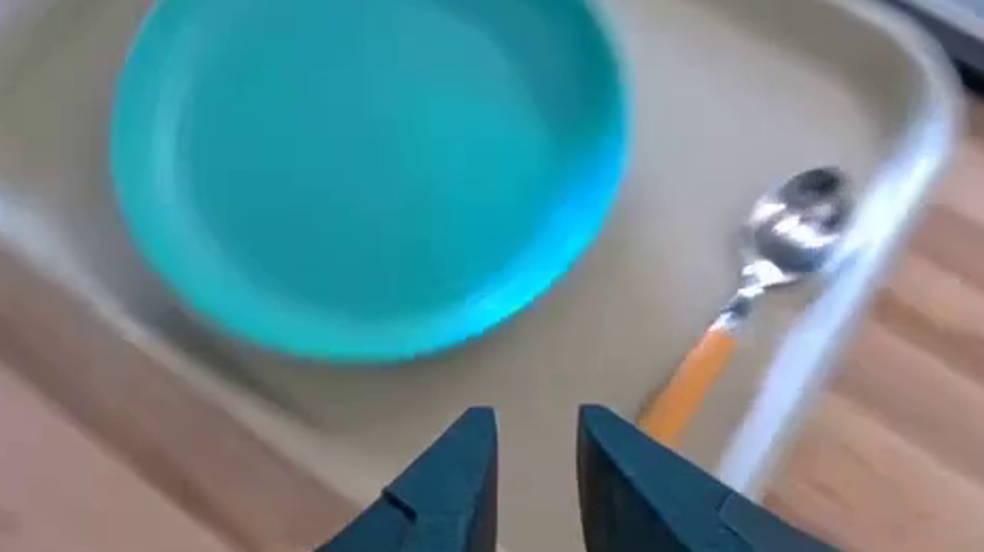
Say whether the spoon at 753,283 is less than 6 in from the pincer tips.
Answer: no
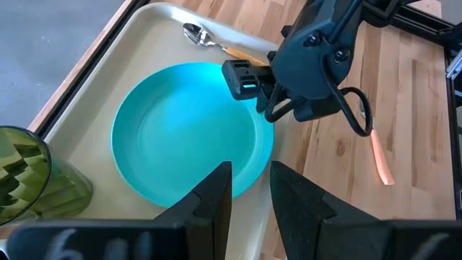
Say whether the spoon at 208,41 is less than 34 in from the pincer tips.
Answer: yes
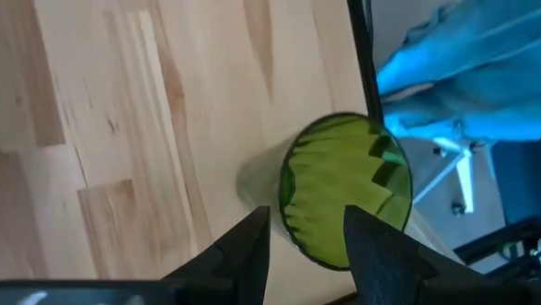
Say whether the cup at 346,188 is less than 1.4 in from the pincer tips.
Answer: no
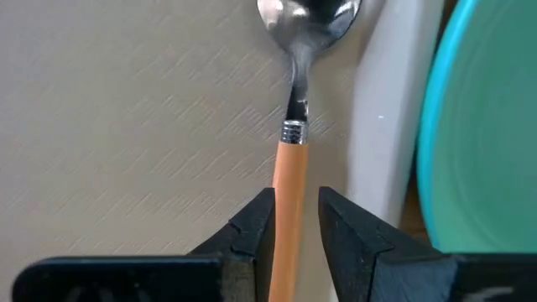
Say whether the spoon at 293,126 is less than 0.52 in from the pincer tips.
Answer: no
